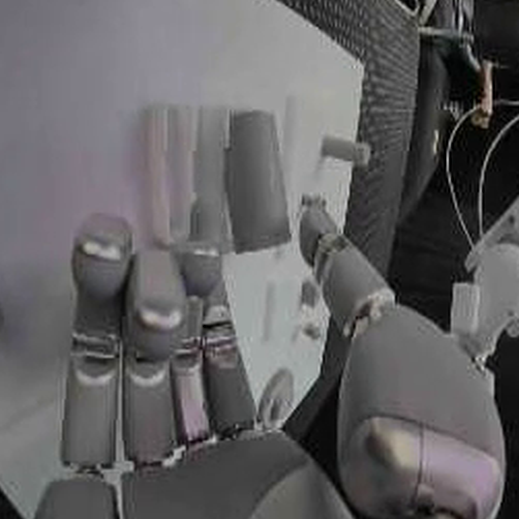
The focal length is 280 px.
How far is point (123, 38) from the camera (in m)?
0.09
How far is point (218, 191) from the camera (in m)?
0.15
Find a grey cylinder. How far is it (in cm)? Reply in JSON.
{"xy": [257, 191], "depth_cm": 14.3}
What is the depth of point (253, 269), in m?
0.21
